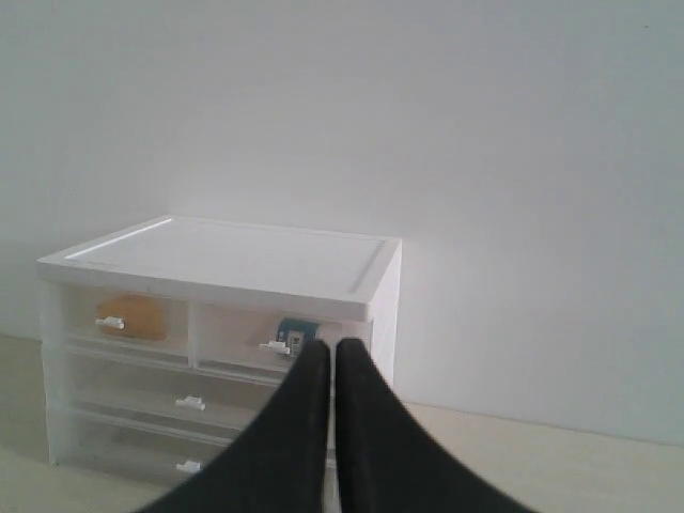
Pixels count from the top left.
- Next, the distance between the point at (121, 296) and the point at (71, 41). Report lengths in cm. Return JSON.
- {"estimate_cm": 41.7}
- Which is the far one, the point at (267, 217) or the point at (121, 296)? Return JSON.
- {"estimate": "point at (267, 217)"}
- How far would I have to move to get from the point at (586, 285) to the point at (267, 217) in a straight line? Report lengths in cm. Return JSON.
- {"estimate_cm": 42.7}
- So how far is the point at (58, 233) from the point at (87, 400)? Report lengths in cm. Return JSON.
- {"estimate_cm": 35.5}
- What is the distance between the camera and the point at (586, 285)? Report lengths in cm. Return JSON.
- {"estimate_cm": 66.4}
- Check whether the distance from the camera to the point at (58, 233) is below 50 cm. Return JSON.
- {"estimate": false}
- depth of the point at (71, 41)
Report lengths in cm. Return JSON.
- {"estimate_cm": 74.8}
